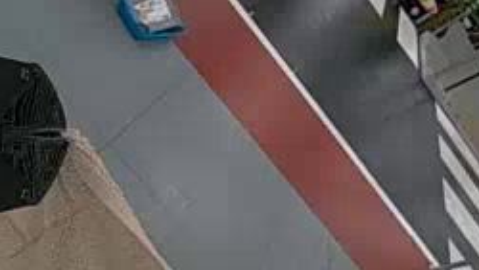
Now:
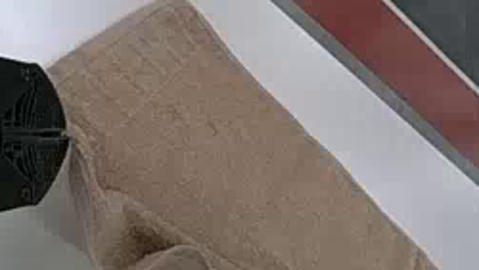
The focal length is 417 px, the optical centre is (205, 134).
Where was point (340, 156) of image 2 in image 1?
out of view
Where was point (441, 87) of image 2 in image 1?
[378, 229]
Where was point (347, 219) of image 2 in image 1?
out of view
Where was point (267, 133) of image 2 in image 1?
out of view
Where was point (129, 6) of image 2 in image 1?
out of view
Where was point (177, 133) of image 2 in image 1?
out of view
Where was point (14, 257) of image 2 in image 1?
out of view
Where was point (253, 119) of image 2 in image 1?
out of view
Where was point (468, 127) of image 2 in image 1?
out of view
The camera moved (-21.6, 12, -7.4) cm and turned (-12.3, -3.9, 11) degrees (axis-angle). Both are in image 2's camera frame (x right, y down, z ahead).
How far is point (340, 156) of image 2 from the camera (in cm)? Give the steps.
Match in image 1: out of view, so can't triangulate
Estimated depth ≈ 48.6 cm
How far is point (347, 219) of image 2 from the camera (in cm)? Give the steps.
Match in image 1: out of view, so can't triangulate
Estimated depth ≈ 43.8 cm
